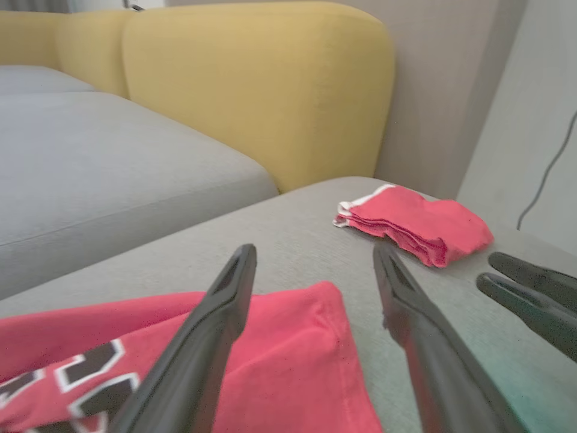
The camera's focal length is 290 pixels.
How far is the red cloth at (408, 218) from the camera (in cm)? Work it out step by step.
Actual size: about 15.7 cm
Edge pixels: (360, 197), (479, 250)
Size in the image = sqrt((479 - 360)^2 + (250 - 197)^2) = 130 px
Depth = focal length * actual size / size in the image = 290 * 15.7 / 130 = 35.0 cm
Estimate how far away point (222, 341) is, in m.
0.07
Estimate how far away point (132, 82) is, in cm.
110.0
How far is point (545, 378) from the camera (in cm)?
23.3
